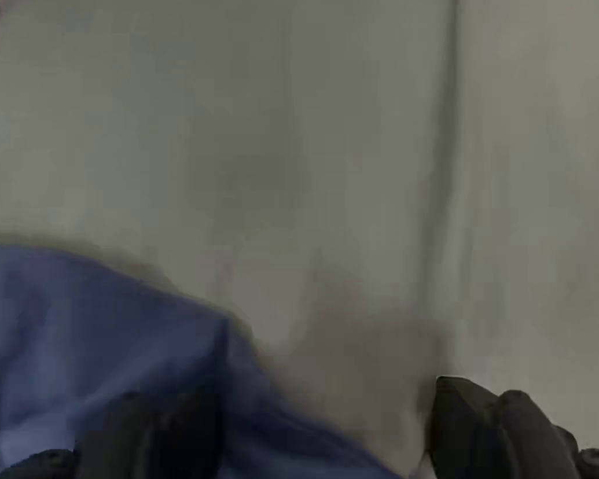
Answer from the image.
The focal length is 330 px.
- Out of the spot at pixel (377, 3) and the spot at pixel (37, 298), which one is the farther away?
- Probably the spot at pixel (377, 3).
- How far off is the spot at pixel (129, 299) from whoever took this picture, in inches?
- Looks like 4.5 inches.
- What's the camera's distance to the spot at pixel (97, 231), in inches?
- Around 4.7 inches.
